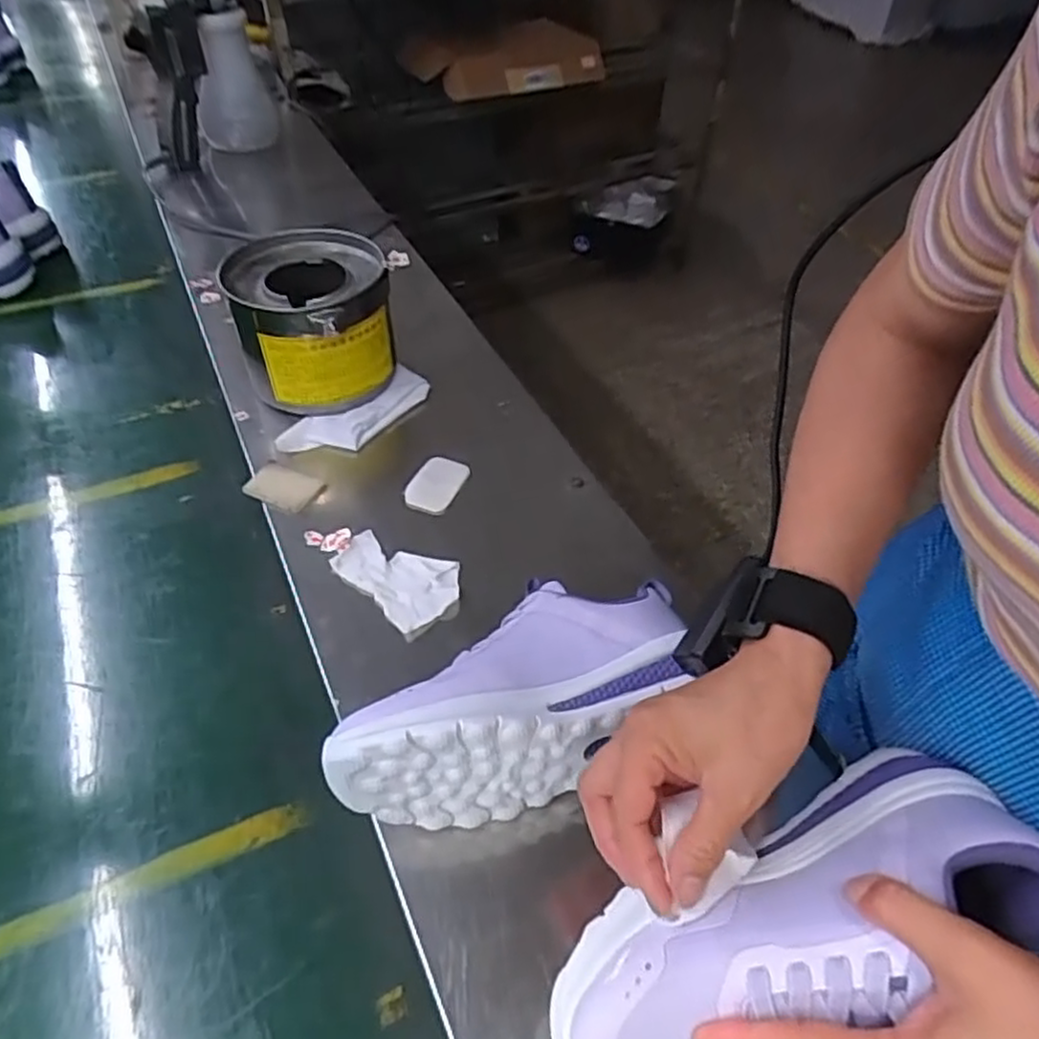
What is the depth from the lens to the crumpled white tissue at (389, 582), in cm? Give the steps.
Edge pixels: (357, 534), (448, 618)
True size across the view ≈ 9.3 cm
Apparent size = √((448 - 357)² + (618 - 534)²) = 124 px
Focal length ≈ 720 px
Distance = focal length · true size / apparent size = 720 · 9.3 / 124 = 54.0 cm
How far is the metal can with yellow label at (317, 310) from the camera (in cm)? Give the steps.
Edge pixels: (306, 228), (306, 415)
True size across the view ≈ 17.3 cm
Apparent size = 415 - 228 = 187 px
Distance = focal length · true size / apparent size = 720 · 17.3 / 187 = 66.6 cm
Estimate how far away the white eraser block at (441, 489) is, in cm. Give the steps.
Edge pixels: (452, 460), (418, 510)
True size across the view ≈ 5.2 cm
Apparent size = √((452 - 418)² + (510 - 460)²) = 60 px
Distance = focal length · true size / apparent size = 720 · 5.2 / 60 = 62.4 cm
